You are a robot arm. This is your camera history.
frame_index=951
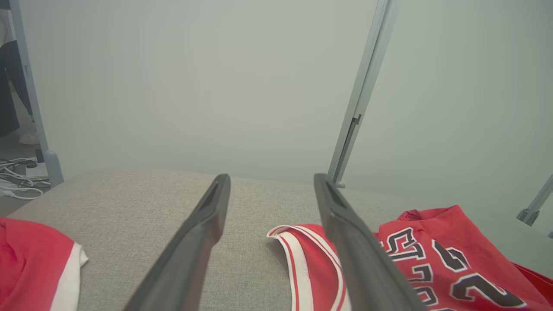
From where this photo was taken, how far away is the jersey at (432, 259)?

Close to 23.1 cm.

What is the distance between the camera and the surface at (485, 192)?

Around 88.2 cm.

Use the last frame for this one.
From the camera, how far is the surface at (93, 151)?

Somewhere near 68.5 cm.

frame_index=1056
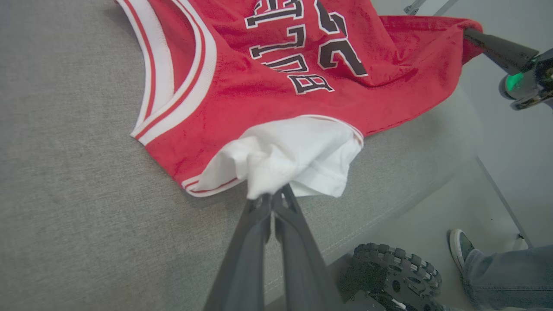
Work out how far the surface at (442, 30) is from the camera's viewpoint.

It's about 27.1 cm away.

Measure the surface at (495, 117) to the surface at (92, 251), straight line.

About 134.9 cm, straight-line.

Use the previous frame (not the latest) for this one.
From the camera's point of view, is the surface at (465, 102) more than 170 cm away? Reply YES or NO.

NO

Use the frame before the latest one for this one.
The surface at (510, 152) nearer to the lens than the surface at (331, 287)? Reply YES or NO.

NO

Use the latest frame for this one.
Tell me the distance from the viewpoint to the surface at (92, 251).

13.2 cm from the camera.

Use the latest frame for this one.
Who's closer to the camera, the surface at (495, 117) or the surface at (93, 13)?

Going with the surface at (93, 13).

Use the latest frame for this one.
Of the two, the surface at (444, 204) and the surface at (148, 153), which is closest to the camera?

The surface at (148, 153) is nearer.

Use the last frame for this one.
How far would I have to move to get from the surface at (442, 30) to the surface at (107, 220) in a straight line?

Looks like 40.9 cm.

